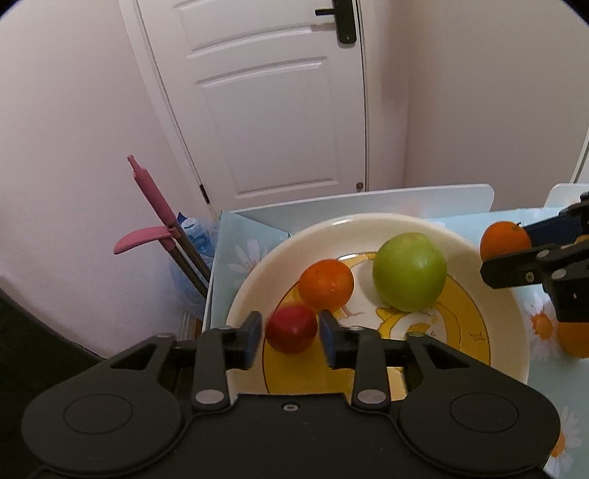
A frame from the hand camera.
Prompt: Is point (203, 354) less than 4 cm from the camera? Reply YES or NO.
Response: NO

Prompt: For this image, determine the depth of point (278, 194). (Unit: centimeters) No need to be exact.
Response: That's 128 cm.

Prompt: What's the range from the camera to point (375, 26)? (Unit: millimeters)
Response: About 684 mm from the camera.

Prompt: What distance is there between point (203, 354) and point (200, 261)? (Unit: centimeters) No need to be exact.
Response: I'd say 38 cm.

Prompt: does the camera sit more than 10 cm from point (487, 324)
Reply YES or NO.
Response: YES

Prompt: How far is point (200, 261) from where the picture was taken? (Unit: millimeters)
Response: Its depth is about 439 mm.

